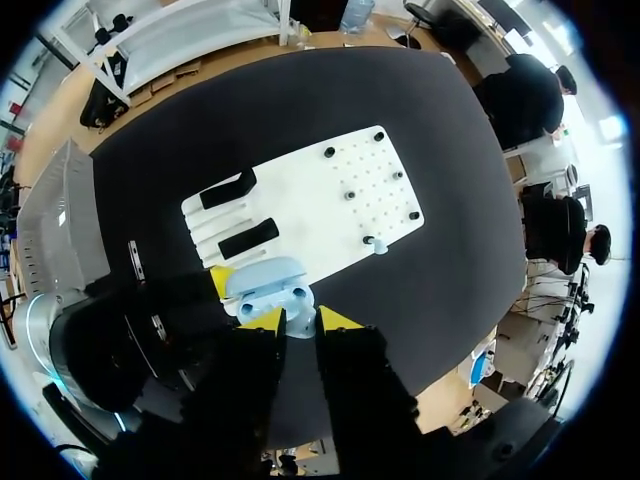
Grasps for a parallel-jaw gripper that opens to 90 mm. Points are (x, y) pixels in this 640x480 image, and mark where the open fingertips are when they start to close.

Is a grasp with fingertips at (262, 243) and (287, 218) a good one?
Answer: No

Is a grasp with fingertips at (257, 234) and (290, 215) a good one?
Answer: No

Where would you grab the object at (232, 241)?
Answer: [[242, 222], [257, 255]]

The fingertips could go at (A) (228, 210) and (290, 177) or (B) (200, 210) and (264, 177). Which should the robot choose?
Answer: B

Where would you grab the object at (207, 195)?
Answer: [[224, 177], [238, 208]]

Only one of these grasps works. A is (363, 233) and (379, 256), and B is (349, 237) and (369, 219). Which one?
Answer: A

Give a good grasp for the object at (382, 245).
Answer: [[361, 253], [380, 235]]

